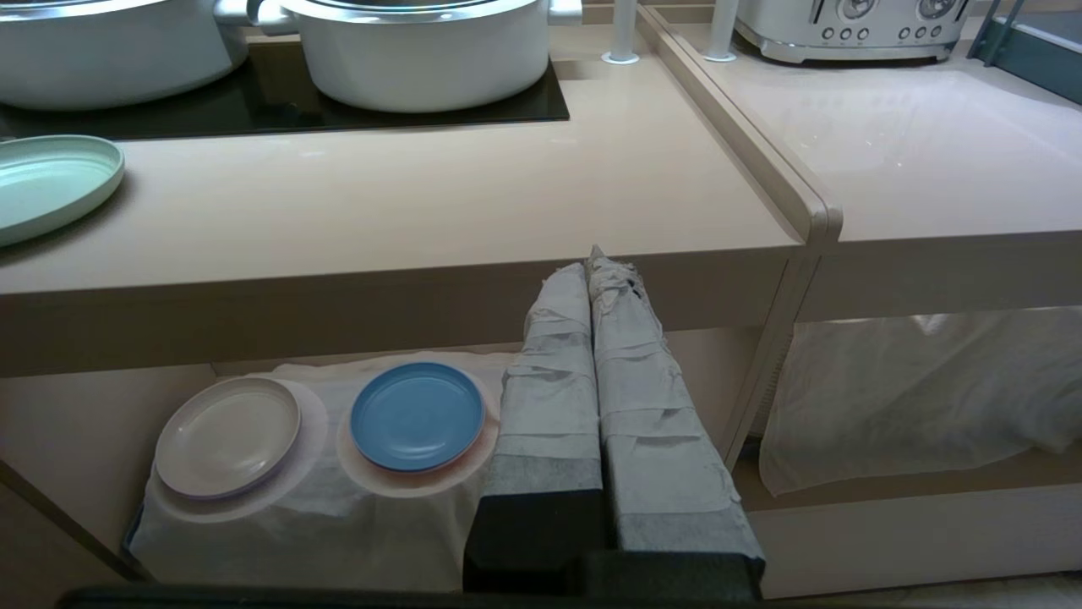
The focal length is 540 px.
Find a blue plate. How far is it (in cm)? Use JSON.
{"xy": [418, 407], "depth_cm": 80.5}
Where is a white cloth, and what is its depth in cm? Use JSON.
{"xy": [918, 394], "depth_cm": 76.9}
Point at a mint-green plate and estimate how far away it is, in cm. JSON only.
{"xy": [62, 170], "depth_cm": 54.1}
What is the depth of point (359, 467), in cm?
73.4
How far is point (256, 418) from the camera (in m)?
0.79
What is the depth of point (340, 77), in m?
0.61
